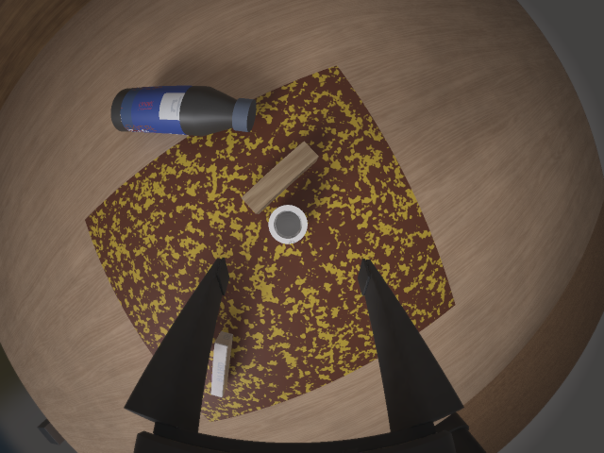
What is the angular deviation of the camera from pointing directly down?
4 degrees

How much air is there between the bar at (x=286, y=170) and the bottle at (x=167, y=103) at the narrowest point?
0.039 m

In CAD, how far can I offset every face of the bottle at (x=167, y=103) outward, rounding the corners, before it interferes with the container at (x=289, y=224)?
0.072 m

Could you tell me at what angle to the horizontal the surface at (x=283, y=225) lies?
0 degrees

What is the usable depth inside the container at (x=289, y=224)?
0.023 m

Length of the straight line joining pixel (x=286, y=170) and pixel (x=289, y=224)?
0.049 m

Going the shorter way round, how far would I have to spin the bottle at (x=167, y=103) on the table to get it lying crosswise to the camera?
11 degrees

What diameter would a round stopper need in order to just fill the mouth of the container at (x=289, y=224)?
0.023 m

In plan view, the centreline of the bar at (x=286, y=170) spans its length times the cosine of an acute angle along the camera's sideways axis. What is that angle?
43 degrees

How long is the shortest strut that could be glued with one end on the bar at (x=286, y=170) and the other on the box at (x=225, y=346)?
0.125 m

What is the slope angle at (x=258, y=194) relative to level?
0 degrees

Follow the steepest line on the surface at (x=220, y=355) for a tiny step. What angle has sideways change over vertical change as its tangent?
90 degrees

